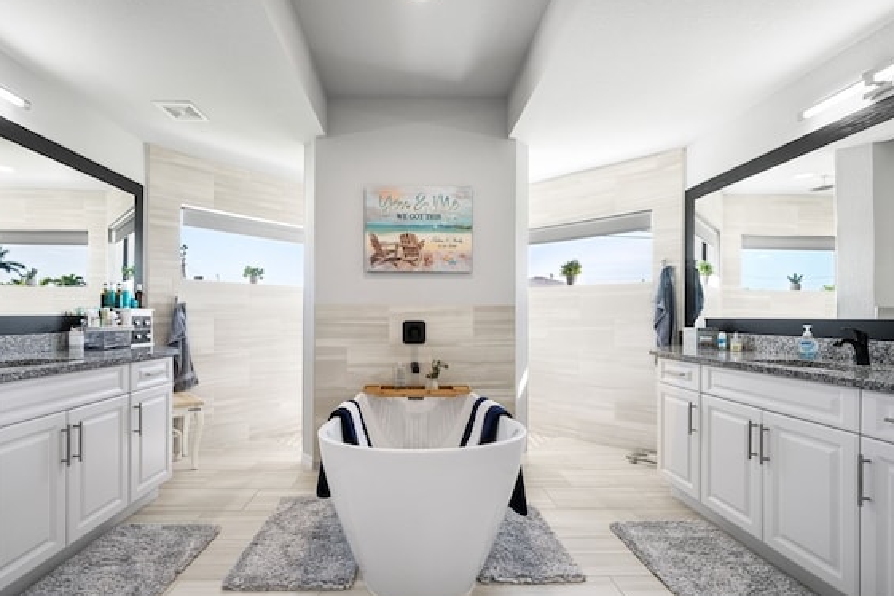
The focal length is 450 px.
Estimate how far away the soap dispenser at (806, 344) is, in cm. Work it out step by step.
Edge pixels: (808, 324), (808, 360)
Real size ≈ 19.4 cm
Apparent size = 360 − 324 = 36 px
Distance = focal length × real size ÷ apparent size = 450 × 19.4 ÷ 36 = 242.5 cm
